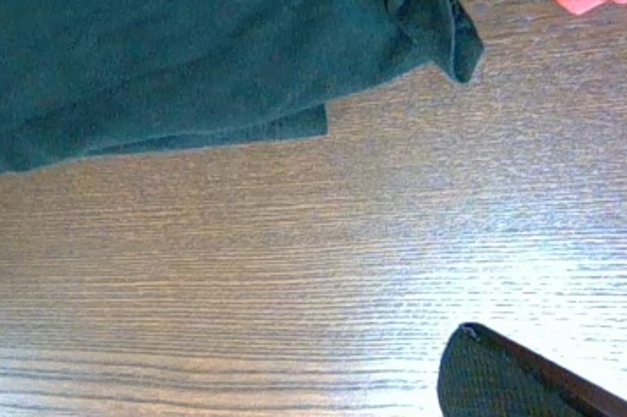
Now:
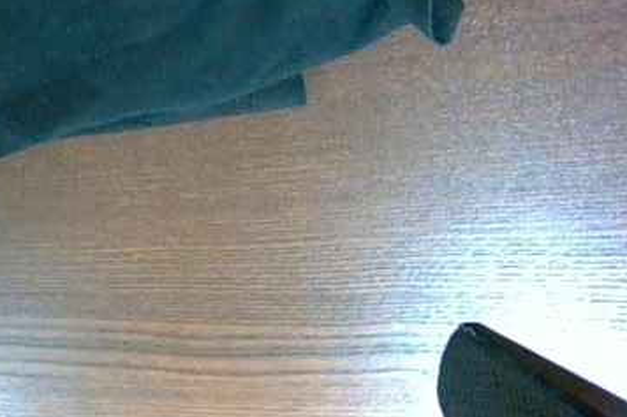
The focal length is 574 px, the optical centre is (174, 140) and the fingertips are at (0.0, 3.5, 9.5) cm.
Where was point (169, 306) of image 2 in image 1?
[172, 339]
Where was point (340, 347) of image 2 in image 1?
[339, 382]
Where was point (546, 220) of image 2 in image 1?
[539, 260]
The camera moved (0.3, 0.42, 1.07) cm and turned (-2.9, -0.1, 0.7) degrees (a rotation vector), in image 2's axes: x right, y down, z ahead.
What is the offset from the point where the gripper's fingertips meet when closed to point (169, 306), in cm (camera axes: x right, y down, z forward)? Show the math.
Match in image 1: (172, 339)
Lens distortion: small
With the camera's turn undone = (172, 339) rotated by (2.9, 0.1, -0.7) degrees = (175, 307)
Shift in x = 175 − 169 = 6 px, too small to triangulate
Depth ≈ 28.4 cm
Right of the camera = (x − centre x) × depth ÷ focal length = (169 − 174) × 28.4 ÷ 574 = -0.2 cm
Down from the camera = (y − centre y) × depth ÷ focal length = (306 − 140) × 28.4 ÷ 574 = 8.2 cm
From the fingertips = (right, down, depth) − fingertips = (-0.2, 8.2, 28.4) − (0.0, 3.5, 9.5) = (-0.2, 4.7, 18.9) cm
Between the fingers? no
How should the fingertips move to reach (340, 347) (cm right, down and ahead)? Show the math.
Match in image 1: (339, 382)
Lens distortion: small
With the camera's turn undone = (339, 382) rotated by (2.9, 0.1, -0.7) degrees = (340, 347)
Shift in x = 340 − 340 = 0 px, too small to triangulate
Depth ≈ 26.9 cm
Right of the camera = (x − centre x) × depth ÷ focal length = (340 − 174) × 26.9 ÷ 574 = 7.8 cm
Down from the camera = (y − centre y) × depth ÷ focal length = (347 − 140) × 26.9 ÷ 574 = 9.7 cm
From the fingertips = (right, down, depth) − fingertips = (7.8, 9.7, 26.9) − (0.0, 3.5, 9.5) = (7.8, 6.2, 17.4) cm
Between the fingers? no
